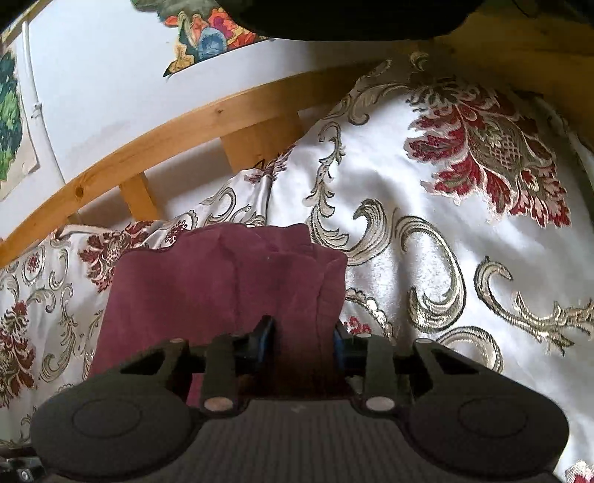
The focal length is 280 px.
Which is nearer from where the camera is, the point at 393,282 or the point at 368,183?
the point at 393,282

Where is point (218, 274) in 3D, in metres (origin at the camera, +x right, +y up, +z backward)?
(-0.051, -0.010, -0.167)

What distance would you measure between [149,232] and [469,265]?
0.40m

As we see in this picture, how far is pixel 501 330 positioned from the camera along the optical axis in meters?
0.11

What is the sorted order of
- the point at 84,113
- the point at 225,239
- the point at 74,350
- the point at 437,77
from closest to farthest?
the point at 225,239 → the point at 437,77 → the point at 74,350 → the point at 84,113

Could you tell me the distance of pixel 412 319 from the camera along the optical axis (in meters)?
0.14

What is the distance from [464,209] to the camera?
0.15 metres

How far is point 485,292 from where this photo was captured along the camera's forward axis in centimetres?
12.8

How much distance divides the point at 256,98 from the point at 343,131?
165 millimetres

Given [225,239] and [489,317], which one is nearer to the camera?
[489,317]

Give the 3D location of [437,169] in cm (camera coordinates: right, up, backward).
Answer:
(9.8, 6.3, -17.3)

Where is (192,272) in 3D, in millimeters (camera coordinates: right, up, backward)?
(-73, -10, -176)

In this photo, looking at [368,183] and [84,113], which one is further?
[84,113]

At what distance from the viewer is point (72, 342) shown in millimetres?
265

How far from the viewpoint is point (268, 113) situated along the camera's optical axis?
1.170 ft

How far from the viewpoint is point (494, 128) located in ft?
0.56

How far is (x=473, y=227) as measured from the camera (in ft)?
0.49

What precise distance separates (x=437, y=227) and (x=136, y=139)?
0.42 m

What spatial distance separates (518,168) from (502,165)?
1.5 cm

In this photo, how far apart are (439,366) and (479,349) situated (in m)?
0.07

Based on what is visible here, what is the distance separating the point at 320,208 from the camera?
239 mm

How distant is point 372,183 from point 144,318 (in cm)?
19.6

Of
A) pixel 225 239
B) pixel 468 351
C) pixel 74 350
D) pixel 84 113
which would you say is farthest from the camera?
pixel 84 113
